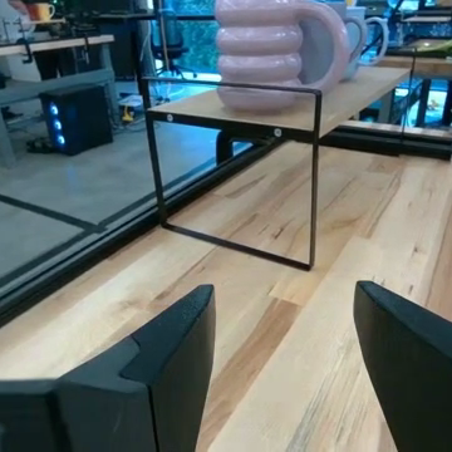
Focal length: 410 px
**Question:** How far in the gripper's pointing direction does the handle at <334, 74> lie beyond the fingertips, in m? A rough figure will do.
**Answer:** About 0.31 m, forward only.

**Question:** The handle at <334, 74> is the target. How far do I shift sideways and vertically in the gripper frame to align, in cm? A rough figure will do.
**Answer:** It's 7 cm right and 6 cm up.

